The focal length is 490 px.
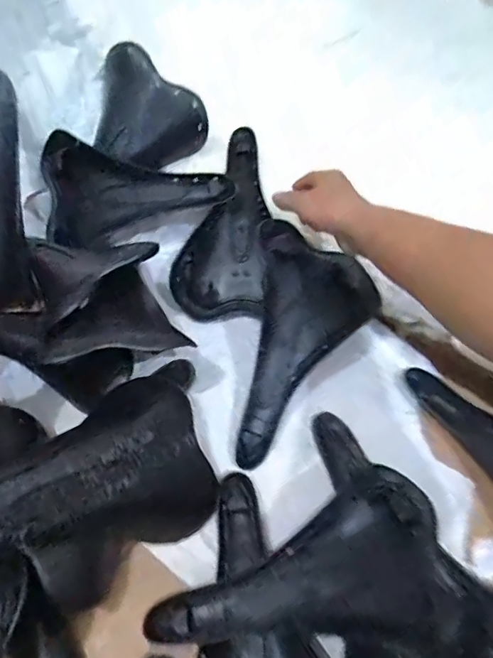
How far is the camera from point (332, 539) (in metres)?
0.418

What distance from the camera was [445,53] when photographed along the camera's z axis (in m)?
0.916

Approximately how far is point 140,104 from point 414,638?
2.032 ft

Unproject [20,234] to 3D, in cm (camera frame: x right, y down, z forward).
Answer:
(-26.8, -11.2, 58.2)

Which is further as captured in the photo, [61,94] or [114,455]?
[61,94]

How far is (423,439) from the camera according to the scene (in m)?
0.525

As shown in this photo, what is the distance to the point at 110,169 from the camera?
61.9cm

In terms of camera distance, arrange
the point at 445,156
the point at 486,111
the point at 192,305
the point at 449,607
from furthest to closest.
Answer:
1. the point at 445,156
2. the point at 486,111
3. the point at 192,305
4. the point at 449,607

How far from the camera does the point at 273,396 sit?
1.723 feet

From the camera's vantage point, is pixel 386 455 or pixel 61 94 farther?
pixel 61 94

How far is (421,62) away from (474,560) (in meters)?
0.898

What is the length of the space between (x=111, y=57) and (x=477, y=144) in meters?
0.779

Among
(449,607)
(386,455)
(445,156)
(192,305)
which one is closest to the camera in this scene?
(449,607)

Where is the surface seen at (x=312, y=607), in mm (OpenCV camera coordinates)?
(54, 229, 404)

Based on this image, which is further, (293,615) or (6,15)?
(6,15)

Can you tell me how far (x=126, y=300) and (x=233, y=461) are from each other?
205mm

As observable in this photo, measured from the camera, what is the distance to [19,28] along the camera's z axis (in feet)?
1.897

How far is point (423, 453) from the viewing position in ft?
1.687

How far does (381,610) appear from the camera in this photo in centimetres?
39.1

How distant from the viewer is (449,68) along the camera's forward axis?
3.079 feet

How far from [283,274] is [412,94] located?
723 millimetres

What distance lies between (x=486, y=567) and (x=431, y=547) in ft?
0.293

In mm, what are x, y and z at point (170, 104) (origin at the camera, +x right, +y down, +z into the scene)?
(-92, -271, 596)
